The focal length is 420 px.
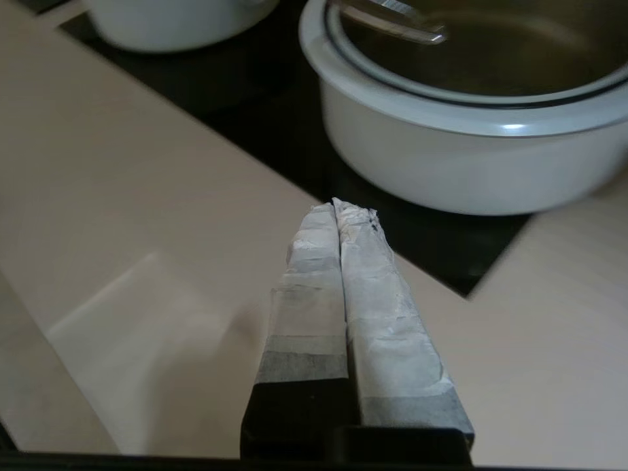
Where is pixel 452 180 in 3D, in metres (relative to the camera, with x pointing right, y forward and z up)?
(0.116, 0.358, 0.046)

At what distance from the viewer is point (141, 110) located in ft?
1.820

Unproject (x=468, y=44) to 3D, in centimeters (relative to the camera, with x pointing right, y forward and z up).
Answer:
(18.5, 51.1, 22.9)

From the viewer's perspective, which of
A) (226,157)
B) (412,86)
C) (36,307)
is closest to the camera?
(412,86)

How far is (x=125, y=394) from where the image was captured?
0.324 m

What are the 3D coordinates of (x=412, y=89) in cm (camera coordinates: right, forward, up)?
(7.5, 32.4, 11.1)

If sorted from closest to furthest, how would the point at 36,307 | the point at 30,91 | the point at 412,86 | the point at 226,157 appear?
the point at 412,86 → the point at 36,307 → the point at 226,157 → the point at 30,91

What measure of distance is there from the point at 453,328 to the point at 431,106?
0.564 feet

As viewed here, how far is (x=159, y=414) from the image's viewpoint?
12.29 inches

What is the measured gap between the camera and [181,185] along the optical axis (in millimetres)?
458

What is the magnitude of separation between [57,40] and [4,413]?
0.644 metres

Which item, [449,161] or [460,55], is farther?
[460,55]

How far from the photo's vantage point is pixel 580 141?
31.2 centimetres

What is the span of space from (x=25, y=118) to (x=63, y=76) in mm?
100

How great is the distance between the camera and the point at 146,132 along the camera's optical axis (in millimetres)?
524

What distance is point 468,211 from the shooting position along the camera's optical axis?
15.13 inches

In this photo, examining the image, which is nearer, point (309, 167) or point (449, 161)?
point (449, 161)

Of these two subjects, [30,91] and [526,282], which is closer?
[526,282]

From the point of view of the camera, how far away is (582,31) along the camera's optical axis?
18.34 inches

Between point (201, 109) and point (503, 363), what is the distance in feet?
1.449

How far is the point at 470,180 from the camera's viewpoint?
352mm

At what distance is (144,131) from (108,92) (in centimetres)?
12.5

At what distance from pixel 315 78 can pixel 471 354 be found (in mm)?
390
